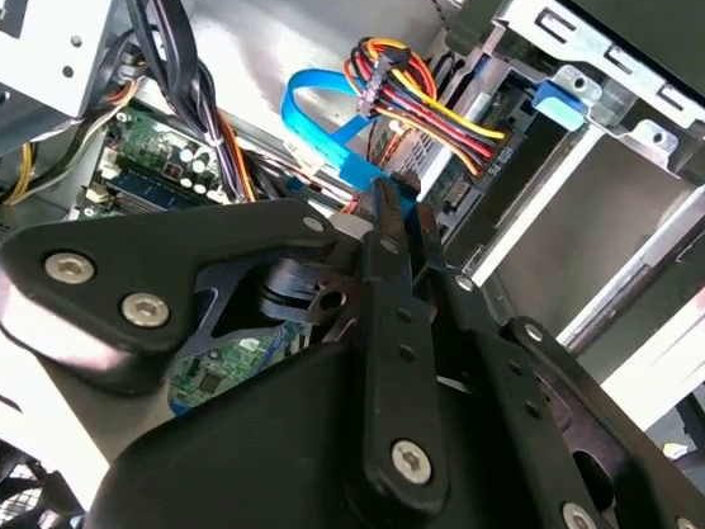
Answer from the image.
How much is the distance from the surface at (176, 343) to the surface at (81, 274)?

0.7 in

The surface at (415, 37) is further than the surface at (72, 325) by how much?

9.0 in

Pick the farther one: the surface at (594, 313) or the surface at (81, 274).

the surface at (594, 313)

